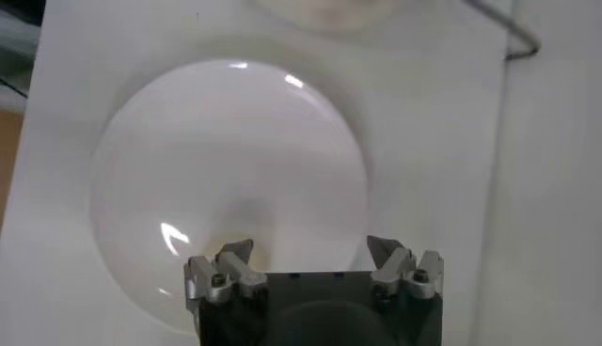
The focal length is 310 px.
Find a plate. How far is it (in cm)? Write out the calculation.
Position in the image: (227, 160)
Edges: (95, 237), (350, 133)
Apparent size = √((350 - 95)² + (237 - 133)²) = 275 px
Physical size ≈ 31.0 cm
Distance = focal length × physical size / apparent size = 310 × 31.0 / 275 = 34.9 cm
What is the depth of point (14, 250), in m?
0.335
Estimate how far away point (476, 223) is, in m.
0.437
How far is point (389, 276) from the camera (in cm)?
15.0
